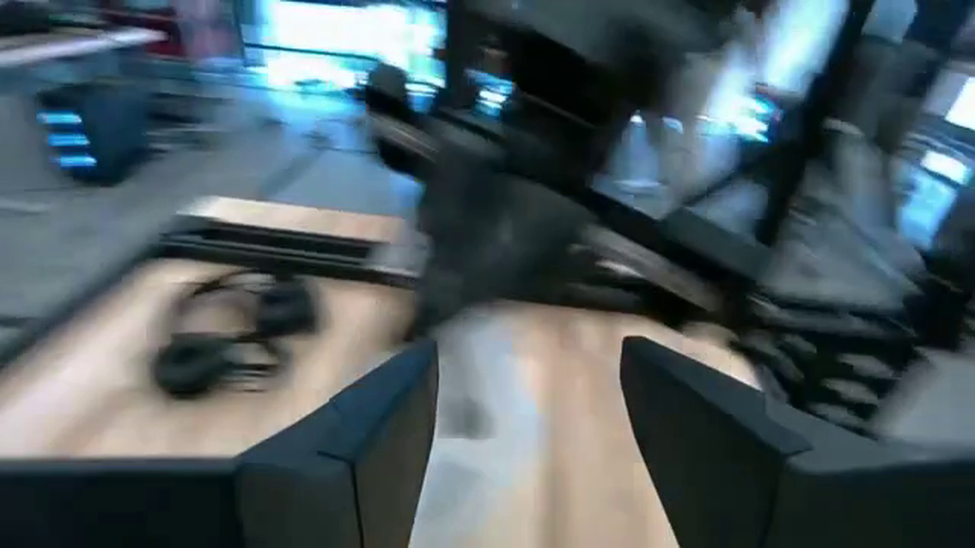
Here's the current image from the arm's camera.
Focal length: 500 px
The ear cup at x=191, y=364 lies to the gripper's left.
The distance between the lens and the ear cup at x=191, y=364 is 0.449 meters.
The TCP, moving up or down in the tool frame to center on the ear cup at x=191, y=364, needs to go 0.172 meters down.
